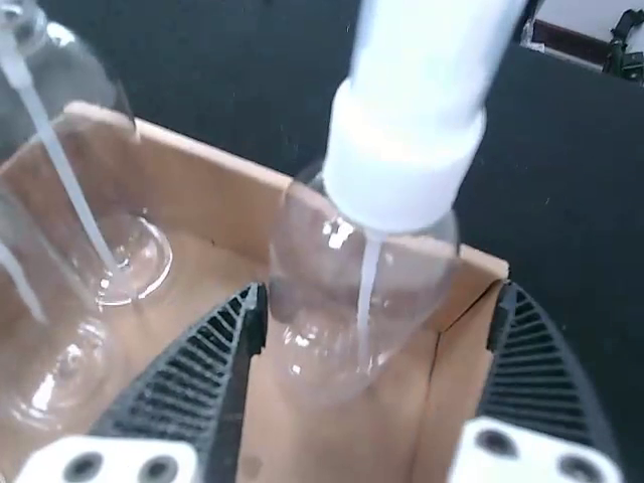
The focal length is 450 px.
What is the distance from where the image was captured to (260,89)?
0.911ft

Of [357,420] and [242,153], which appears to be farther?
[242,153]

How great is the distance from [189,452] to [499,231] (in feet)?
0.637

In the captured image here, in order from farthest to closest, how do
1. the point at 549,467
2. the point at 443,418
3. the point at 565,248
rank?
the point at 565,248 > the point at 443,418 > the point at 549,467

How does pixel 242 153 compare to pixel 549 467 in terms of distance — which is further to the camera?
pixel 242 153

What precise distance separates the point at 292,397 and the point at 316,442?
0.060 feet

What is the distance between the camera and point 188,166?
171 millimetres

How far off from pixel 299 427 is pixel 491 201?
15.1 cm

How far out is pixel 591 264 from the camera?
23.0 cm

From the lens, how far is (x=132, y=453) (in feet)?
0.250

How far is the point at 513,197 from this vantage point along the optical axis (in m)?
0.245

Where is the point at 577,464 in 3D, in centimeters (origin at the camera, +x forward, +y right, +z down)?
(7.3, 4.0, 3.6)

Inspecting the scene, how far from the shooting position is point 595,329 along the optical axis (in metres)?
0.210

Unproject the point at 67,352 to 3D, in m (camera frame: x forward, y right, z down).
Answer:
(0.174, -0.100, 0.042)

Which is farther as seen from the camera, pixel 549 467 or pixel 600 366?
pixel 600 366

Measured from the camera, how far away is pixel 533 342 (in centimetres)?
10.3

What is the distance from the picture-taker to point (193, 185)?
0.590ft

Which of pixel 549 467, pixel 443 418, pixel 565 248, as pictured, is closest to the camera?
pixel 549 467

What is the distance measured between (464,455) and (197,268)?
0.495ft

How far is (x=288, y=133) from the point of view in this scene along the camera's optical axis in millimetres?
260

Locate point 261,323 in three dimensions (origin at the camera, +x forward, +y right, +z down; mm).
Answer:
(120, -18, 22)

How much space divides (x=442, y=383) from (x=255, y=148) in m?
0.156
